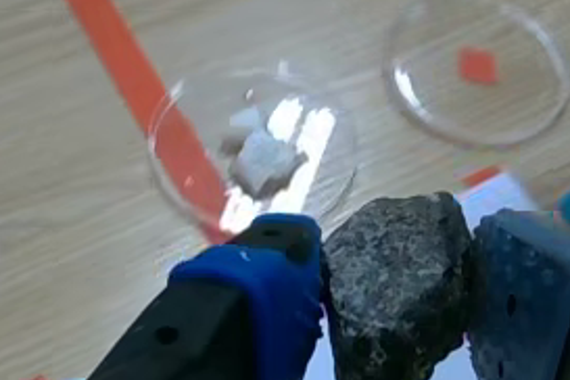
need width of the petri dish at <475, 67> -> 0.093 m
How far is the petri dish at <475, 67> from where the picture was taken? -> 0.410 m
